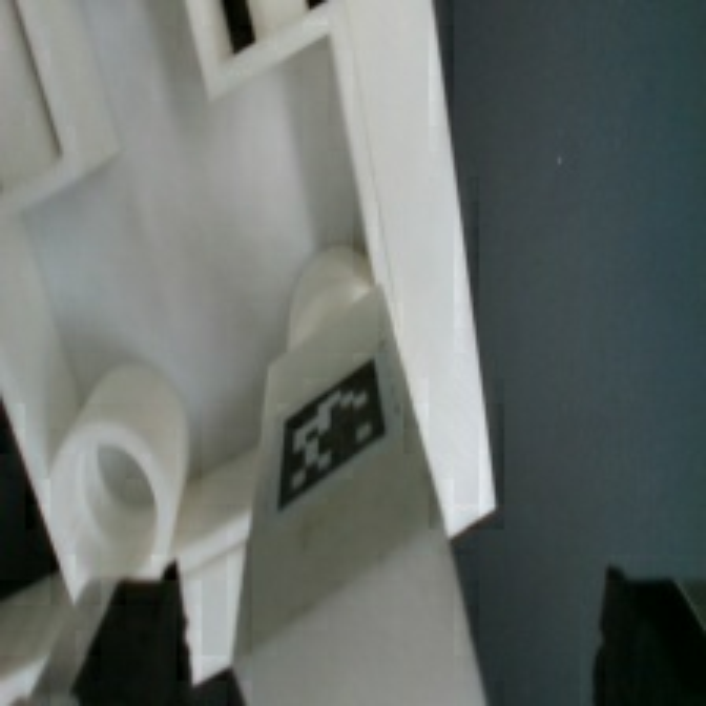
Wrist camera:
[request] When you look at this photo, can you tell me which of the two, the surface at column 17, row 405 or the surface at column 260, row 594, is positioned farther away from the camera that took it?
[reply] surface at column 17, row 405
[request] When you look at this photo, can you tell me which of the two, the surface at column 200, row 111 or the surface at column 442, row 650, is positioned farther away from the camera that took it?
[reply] surface at column 200, row 111
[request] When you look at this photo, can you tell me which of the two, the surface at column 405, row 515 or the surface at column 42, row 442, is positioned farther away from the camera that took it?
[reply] surface at column 42, row 442
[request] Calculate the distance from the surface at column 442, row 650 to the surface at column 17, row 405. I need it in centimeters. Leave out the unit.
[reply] 12.1
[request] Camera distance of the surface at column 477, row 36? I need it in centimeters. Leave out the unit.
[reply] 15.6
